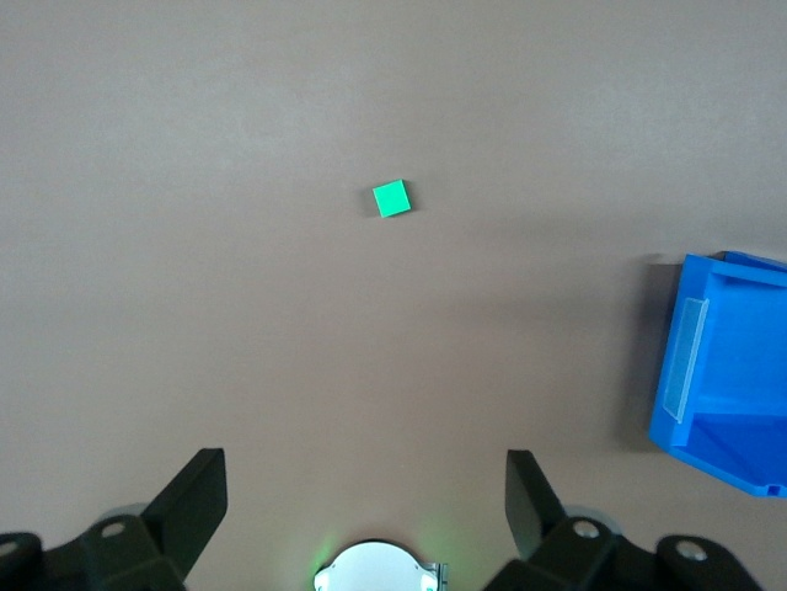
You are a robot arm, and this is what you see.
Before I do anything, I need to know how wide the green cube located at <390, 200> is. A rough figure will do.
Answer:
4 centimeters.
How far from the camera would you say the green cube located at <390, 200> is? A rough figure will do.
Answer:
55 centimeters.
